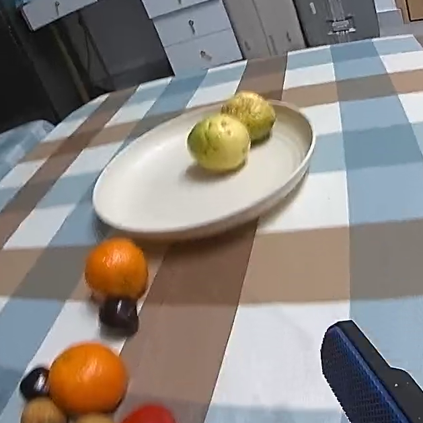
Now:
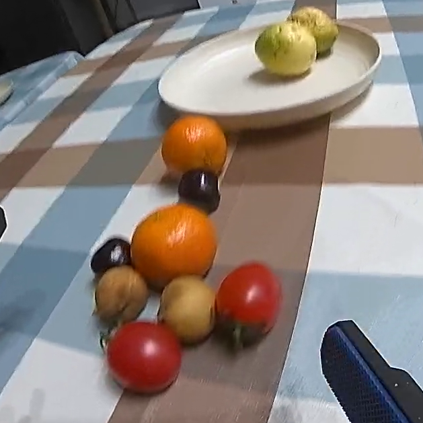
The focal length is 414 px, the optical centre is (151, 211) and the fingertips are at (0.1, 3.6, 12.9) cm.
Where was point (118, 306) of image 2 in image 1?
out of view
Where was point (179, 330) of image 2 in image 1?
out of view
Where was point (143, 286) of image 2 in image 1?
[61, 417]
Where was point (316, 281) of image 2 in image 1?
[218, 414]
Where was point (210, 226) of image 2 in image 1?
[120, 360]
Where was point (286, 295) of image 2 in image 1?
out of view
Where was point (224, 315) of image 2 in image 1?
out of view
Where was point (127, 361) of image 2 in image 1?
out of view
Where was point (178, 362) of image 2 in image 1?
out of view
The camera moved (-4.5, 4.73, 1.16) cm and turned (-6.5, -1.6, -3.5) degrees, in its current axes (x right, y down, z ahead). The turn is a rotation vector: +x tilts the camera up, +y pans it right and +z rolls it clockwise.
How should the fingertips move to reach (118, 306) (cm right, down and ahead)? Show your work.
Match in image 1: out of view, so can't triangulate
Estimated depth ≈ 19.0 cm
Right of the camera ≈ -1.6 cm
Down from the camera ≈ 4.5 cm
Offset = (right, down, depth) − fingertips = (-1.6, 4.5, 19.0) − (0.1, 3.6, 12.9) = (-1.7, 0.9, 6.1) cm
Between the fingers? no
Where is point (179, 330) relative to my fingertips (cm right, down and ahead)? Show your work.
Match in image 1: out of view, so can't triangulate
Estimated depth ≈ 16.8 cm
Right of the camera ≈ 1.2 cm
Down from the camera ≈ 5.0 cm
Offset = (right, down, depth) − fingertips = (1.2, 5.0, 16.8) − (0.1, 3.6, 12.9) = (1.1, 1.4, 3.9) cm
Between the fingers? no
